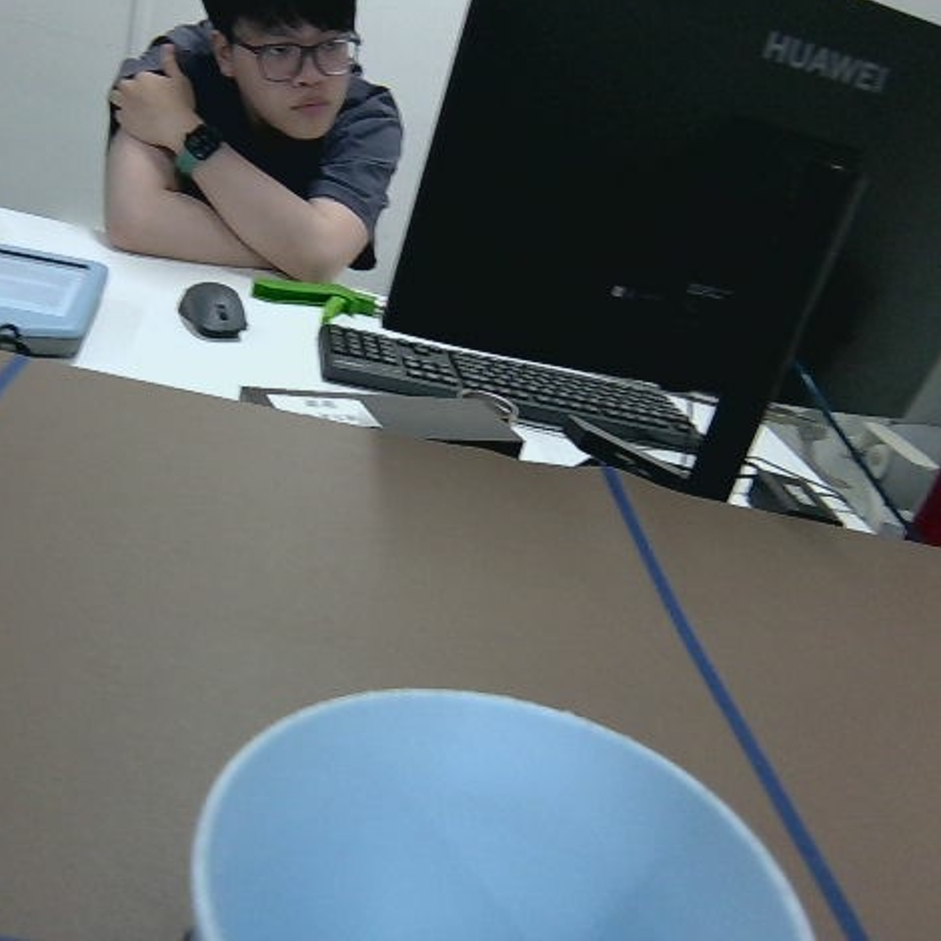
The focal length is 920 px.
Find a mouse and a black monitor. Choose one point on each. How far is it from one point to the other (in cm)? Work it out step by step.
Mouse: pixel (213, 311), depth ≈ 98.5 cm
Black monitor: pixel (675, 161), depth ≈ 70.6 cm
Difference in the image plane ≈ 40.6 cm
Depth difference = 98.5 - 70.6 = 27.9 cm
Straight-line distance = sqrt(difference in the image plane^2 + depth difference^2) = sqrt(40.6^2 + 27.9^2) = 49.3 cm
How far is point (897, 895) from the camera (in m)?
0.36
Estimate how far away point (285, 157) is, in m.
1.11
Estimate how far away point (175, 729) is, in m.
0.34
